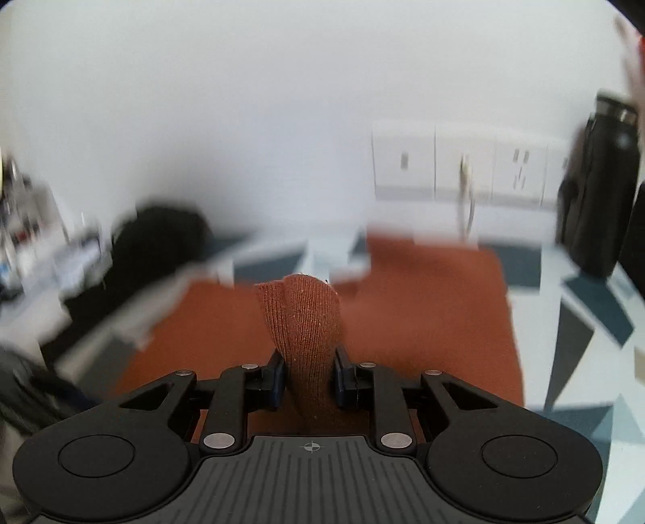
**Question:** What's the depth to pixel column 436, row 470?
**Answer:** 4.6 cm

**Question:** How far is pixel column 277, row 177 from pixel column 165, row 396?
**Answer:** 42.8 cm

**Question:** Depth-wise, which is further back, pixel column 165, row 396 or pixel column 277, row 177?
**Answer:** pixel column 277, row 177

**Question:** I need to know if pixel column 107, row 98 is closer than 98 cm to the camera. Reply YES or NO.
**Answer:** YES

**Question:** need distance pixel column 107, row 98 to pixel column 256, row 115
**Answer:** 36.6 cm

